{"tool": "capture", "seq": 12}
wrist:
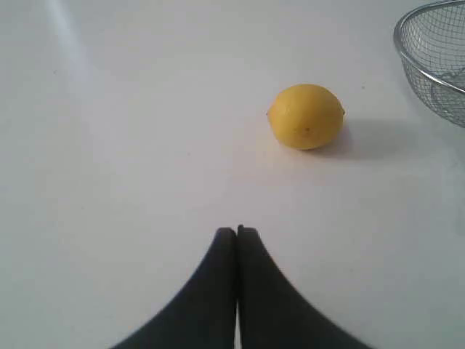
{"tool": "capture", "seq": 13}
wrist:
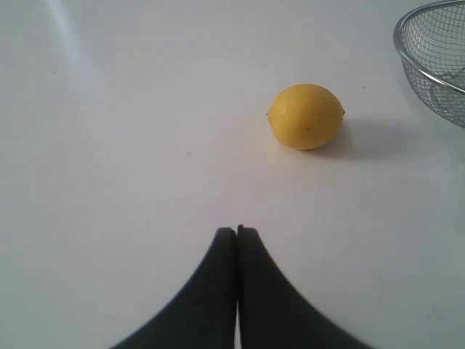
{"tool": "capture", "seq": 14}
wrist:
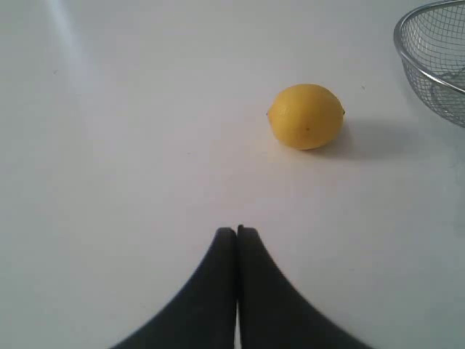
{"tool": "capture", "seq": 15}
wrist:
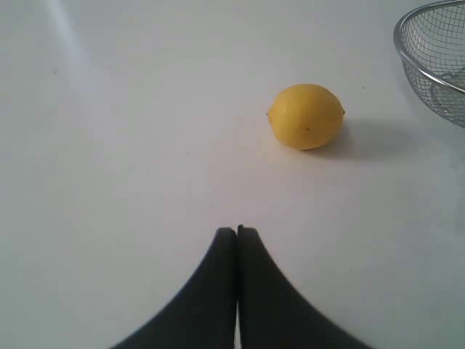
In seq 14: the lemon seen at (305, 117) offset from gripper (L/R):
Right by 5.7 centimetres.
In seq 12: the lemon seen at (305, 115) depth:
28.1 centimetres.
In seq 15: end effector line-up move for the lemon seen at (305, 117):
Right by 5.7 centimetres and up by 0.3 centimetres.
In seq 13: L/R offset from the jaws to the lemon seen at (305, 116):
Right by 5.7 centimetres.
